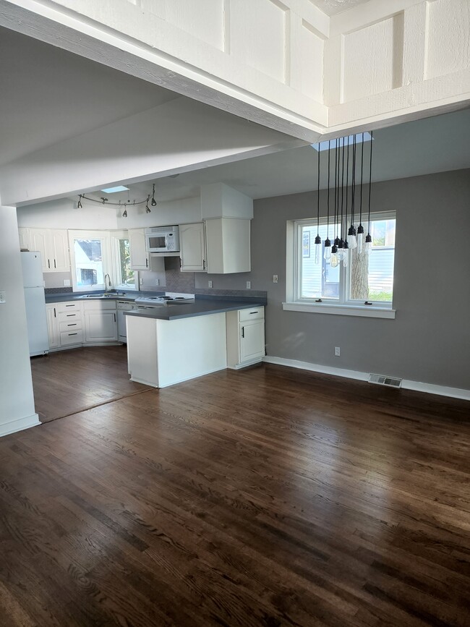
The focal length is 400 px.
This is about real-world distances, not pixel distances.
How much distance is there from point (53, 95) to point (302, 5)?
1.26 metres

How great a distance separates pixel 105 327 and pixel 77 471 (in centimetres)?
429

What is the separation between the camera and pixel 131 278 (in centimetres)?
761

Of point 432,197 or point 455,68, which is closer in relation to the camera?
point 455,68

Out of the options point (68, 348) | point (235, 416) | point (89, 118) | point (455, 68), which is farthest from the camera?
point (68, 348)

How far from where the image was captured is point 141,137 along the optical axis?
246cm

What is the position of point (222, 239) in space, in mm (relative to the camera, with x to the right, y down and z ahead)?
(-167, -973, 5258)

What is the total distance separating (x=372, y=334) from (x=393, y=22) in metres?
3.57

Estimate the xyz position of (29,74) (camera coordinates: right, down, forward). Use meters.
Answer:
(-0.91, -1.05, 1.76)

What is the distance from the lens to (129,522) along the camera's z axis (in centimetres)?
225

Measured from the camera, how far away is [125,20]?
3.22 feet

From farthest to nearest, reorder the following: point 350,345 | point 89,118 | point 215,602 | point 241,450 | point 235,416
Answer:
1. point 350,345
2. point 235,416
3. point 241,450
4. point 89,118
5. point 215,602

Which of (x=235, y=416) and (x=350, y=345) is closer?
(x=235, y=416)

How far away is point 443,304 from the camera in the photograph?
13.5 ft

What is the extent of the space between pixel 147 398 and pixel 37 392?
1331 millimetres

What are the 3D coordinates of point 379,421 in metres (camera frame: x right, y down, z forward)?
(1.30, 0.96, 3.57)

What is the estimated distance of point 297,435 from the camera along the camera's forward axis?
3.30m

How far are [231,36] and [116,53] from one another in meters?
0.43

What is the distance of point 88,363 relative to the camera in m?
5.75

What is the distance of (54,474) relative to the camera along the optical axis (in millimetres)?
2777

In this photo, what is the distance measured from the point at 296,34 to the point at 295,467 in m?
2.51

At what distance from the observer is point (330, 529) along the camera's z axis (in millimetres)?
2176

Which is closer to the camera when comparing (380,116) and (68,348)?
(380,116)
